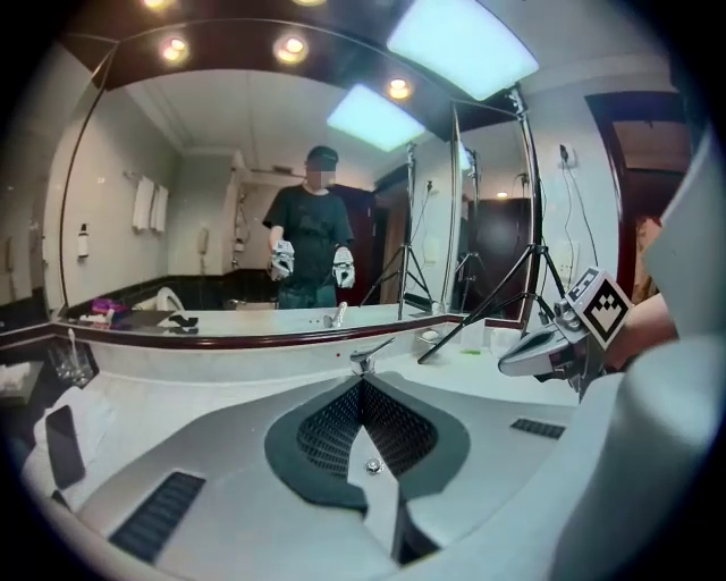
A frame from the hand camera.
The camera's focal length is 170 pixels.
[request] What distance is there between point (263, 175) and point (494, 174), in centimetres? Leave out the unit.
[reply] 210.9
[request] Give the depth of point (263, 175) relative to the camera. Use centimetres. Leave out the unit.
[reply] 156.3
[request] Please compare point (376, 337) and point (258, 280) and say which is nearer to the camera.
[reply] point (376, 337)
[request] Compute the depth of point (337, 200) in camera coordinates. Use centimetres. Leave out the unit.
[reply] 103.8
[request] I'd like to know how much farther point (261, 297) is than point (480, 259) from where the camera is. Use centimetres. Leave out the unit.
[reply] 111.5
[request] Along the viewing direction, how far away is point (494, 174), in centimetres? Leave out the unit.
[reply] 69.2
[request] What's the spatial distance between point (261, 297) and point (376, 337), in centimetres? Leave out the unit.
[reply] 188.8
